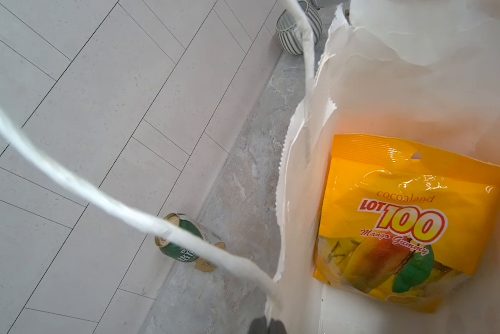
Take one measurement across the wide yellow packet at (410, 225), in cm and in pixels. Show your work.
True span ≈ 13.1 cm
Edge pixels: (390, 301), (432, 148)
Apparent span = √((432 − 390)² + (301 − 148)²) = 159 px
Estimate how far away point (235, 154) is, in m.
0.634
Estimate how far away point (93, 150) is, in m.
0.477
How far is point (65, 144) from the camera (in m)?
0.447
